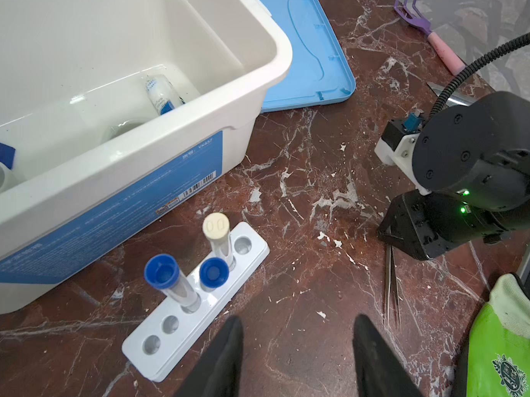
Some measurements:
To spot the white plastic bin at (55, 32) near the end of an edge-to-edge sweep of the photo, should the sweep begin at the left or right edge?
Right.

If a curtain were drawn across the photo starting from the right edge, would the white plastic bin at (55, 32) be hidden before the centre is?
No.

